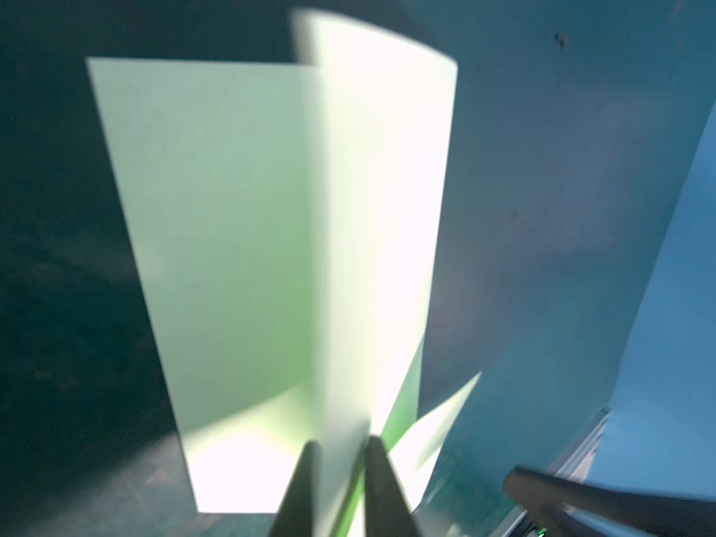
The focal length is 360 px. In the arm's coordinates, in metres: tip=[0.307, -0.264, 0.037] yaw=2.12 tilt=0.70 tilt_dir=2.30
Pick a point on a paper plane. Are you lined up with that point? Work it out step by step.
Paper plane: pixel (225, 229)
Spot straight below the gripper: (289, 383)
Error right in the picture ≈ -0.014 m
Error up in the picture ≈ 0.051 m
Picture right, in the arm's axes = (cos(yaw), sin(yaw)) = (cos(2.12), sin(2.12)) = (-0.522, 0.853)
Picture up, in the arm's axes = (-sin(yaw), cos(yaw)) = (-0.853, -0.522)
Move = error right · picture right + error up · picture up = -0.014 · (-0.522, 0.853) + 0.051 · (-0.853, -0.522) = (-0.036, -0.039) m
Goal = tip + move = (0.307, -0.264) + (-0.036, -0.039) = (0.271, -0.303) m
Length of the move = √((-0.036)² + (-0.039)²) = 0.053 m
Lined up (within 0.02 m)? 0.053 ≥ 0.02, so no
